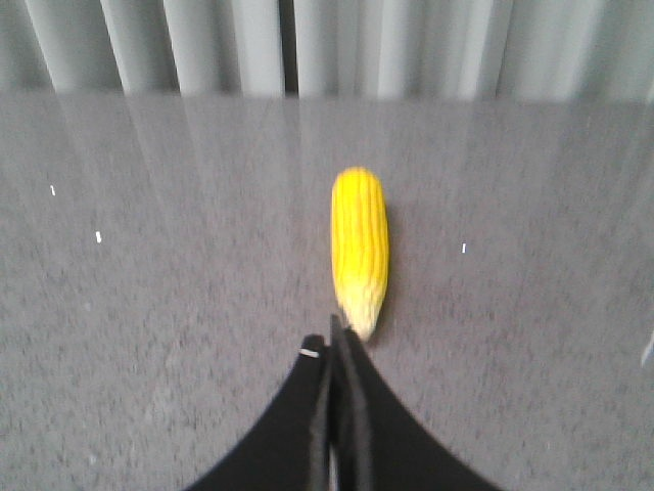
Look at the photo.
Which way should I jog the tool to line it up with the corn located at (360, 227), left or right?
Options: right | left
right
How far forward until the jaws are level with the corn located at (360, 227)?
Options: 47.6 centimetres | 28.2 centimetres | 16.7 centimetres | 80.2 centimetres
28.2 centimetres
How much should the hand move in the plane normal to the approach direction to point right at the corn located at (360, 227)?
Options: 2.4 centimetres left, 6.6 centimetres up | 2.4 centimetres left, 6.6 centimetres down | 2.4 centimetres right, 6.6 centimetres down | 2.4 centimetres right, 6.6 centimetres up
2.4 centimetres right, 6.6 centimetres down
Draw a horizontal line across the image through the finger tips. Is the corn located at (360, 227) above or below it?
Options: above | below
above
